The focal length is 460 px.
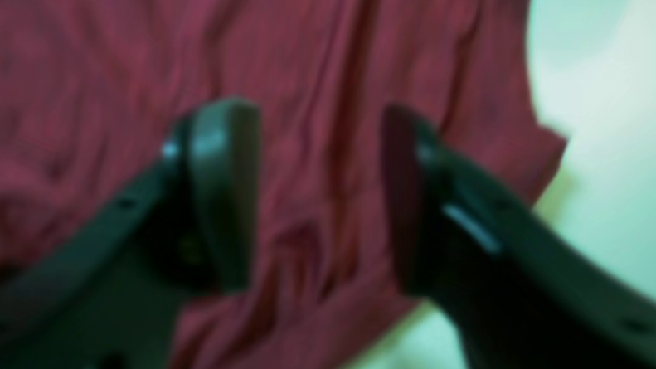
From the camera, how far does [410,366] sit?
0.180m

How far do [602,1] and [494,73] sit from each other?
0.079 m

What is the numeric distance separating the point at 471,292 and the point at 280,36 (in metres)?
0.159

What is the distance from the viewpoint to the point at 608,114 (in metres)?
0.220

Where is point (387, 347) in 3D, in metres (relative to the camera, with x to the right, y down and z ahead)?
(0.023, 0.064, 0.180)

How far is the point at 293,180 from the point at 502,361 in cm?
12.5

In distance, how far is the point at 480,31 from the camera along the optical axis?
0.217 metres

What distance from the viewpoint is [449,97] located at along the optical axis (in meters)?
0.208

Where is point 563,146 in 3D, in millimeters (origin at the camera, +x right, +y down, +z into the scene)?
(108, -18, 209)

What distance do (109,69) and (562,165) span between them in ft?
0.685

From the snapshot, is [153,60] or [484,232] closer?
[484,232]

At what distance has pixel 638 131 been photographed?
0.727 ft

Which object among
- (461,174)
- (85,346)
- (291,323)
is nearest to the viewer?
(85,346)

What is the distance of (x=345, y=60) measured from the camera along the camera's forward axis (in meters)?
0.200

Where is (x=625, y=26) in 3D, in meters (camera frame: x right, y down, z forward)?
(0.153, -0.082, 0.233)

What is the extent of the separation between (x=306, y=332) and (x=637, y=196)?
0.165 m

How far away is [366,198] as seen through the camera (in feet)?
0.625

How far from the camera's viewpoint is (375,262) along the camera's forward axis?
0.186m

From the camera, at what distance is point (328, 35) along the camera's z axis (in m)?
0.205

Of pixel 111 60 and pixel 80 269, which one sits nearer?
pixel 80 269

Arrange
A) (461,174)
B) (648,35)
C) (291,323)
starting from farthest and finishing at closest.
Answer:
(648,35) → (291,323) → (461,174)

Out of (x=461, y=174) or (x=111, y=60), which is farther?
(x=111, y=60)

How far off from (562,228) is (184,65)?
183 millimetres
